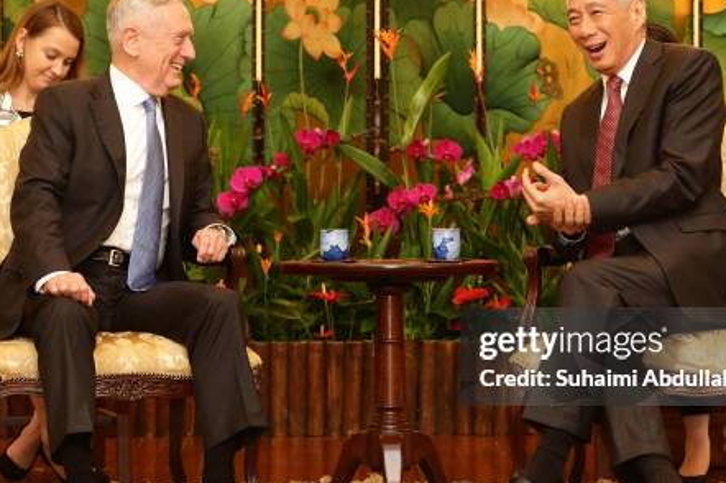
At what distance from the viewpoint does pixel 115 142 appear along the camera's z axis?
804 centimetres

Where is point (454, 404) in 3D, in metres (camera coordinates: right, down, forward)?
(0.30, 0.55, 10.10)

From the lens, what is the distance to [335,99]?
12.0 metres

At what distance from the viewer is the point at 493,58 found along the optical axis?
39.7 ft

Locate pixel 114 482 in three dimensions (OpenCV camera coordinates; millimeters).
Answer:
(-782, 756, 9492)

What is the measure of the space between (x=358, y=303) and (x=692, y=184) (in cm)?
263

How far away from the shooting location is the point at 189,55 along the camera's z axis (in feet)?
26.9

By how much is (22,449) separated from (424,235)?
201 cm

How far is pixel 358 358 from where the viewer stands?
10127 millimetres

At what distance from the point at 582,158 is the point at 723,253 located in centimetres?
61

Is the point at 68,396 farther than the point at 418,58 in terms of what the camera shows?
No

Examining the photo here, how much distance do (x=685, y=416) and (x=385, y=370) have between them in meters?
0.88

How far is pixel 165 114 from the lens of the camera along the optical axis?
833cm

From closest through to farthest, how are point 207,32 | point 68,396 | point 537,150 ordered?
point 68,396 → point 537,150 → point 207,32

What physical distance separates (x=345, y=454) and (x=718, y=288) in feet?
4.44

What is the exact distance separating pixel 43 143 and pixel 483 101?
142 inches

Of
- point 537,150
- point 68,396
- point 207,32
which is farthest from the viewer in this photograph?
point 207,32

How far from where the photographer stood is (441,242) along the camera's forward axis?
8.60 meters

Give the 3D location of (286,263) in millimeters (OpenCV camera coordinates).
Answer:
(-216, 63, 8554)

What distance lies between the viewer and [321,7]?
12.0 meters

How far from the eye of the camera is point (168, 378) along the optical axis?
778 centimetres

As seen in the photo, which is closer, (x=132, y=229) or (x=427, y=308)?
(x=132, y=229)

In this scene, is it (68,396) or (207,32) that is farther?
(207,32)
